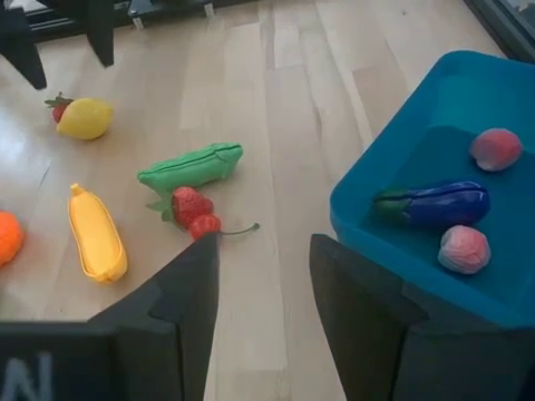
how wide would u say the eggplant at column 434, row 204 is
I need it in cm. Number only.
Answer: 2.9
